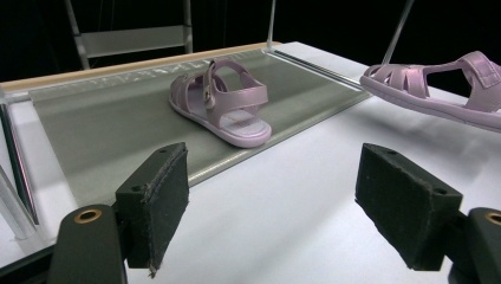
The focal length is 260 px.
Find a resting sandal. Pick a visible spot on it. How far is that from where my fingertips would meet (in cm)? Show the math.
Where the fingertips would meet: at (272, 159), depth: about 11.4 cm
Resting sandal: at (223, 109), depth: about 25.9 cm
Forward = object depth - fingertip depth = 25.9 - 11.4 = 14.5 cm
Right of the fingertips: about -3.6 cm
Down from the fingertips: about -4.0 cm
Straight-line distance = sqrt(forward^2 + right^2 + down^2) = sqrt(14.5^2 + (-3.6)^2 + (-4.0)^2) = 15.5 cm
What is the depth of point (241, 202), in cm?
22.7
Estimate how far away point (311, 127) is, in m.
0.338
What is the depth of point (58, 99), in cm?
33.6
